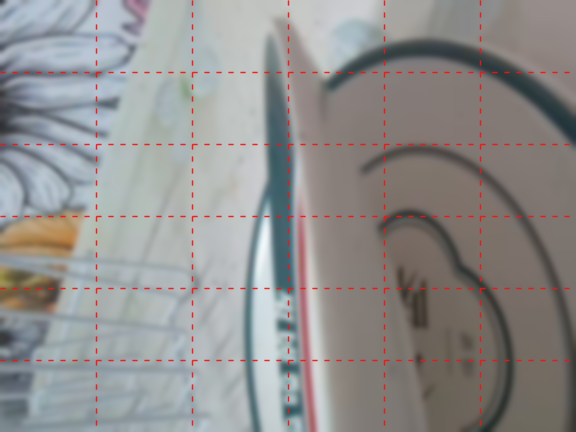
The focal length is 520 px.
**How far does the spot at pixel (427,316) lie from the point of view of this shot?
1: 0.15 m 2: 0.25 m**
1

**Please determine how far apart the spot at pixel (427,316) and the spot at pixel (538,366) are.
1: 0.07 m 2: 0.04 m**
2

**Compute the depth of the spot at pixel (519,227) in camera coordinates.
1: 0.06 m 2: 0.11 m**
2

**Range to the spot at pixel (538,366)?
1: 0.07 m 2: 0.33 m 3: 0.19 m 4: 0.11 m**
4

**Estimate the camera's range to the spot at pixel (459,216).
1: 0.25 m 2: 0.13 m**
2

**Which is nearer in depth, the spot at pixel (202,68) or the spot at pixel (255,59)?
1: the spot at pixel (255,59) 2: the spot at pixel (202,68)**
1

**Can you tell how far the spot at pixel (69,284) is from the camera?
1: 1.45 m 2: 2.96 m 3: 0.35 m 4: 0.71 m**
4

